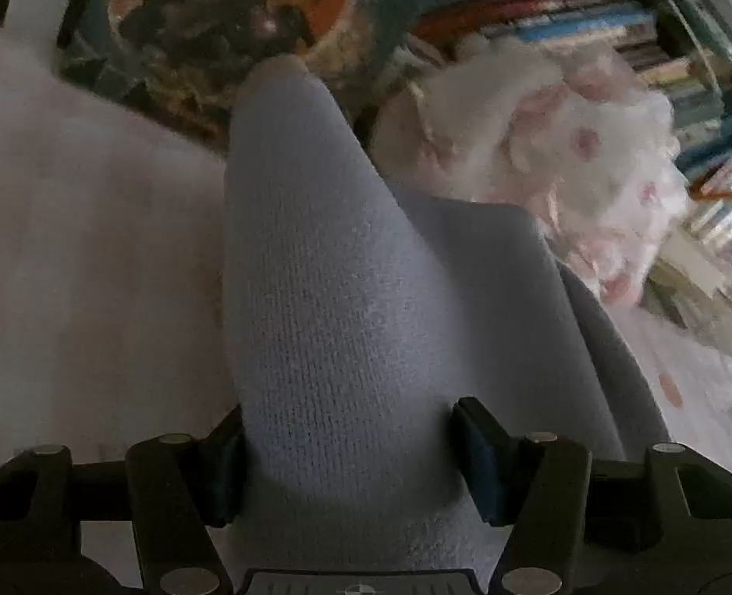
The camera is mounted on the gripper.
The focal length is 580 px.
What is the depth value of pixel (158, 17)? No need to be exact.
Around 27 cm.

Checking: how far is pixel (348, 320) from pixel (330, 523)? No need to be exact.
Around 5 cm.

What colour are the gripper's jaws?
Black

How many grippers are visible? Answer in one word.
One

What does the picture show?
A robot gripper holds a raised fold of greyish-lavender fabric over a pale surface, with a white and pink crumpled item and a stack of books or similar items behind it.

